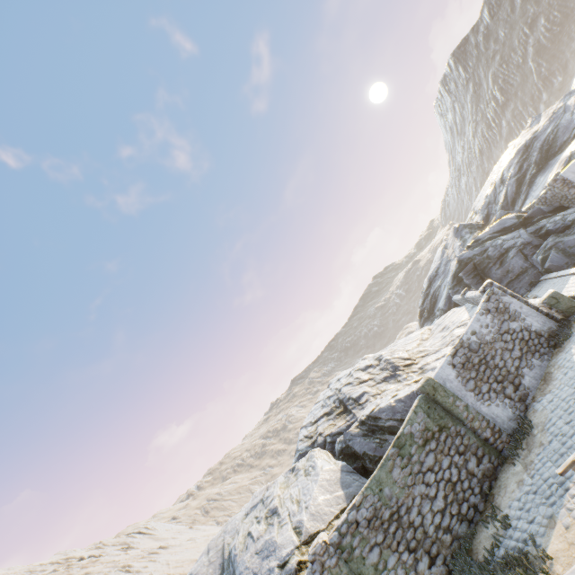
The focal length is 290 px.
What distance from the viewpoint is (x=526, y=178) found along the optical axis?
25812 mm

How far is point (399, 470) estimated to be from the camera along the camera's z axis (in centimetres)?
934

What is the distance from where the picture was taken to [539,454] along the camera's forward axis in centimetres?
826

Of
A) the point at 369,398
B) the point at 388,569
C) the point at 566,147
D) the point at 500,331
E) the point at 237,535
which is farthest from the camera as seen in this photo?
the point at 566,147

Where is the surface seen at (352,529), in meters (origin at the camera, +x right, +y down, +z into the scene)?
(1.94, 7.22, 8.58)

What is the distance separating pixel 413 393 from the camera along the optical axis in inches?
493

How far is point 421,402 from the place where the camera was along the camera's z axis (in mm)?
10391

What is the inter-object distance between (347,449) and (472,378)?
21.7 feet

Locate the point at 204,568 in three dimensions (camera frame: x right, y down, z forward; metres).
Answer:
(-3.73, 12.60, 12.91)

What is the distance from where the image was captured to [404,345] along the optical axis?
25.6 meters

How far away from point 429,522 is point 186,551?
42.0 m

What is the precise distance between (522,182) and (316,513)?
31275 millimetres

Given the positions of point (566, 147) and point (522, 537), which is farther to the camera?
point (566, 147)

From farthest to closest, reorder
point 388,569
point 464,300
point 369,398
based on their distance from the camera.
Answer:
1. point 464,300
2. point 369,398
3. point 388,569

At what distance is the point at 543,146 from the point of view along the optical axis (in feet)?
84.5

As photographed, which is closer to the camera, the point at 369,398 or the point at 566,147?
the point at 369,398

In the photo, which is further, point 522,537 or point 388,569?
point 388,569

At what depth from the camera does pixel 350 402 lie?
18266 millimetres

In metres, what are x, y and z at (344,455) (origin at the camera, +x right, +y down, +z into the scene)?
(2.82, 8.33, 14.21)

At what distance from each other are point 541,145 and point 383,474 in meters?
32.0

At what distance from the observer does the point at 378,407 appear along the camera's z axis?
13141 mm

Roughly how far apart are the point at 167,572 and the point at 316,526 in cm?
3154

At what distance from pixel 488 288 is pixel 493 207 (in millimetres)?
21598
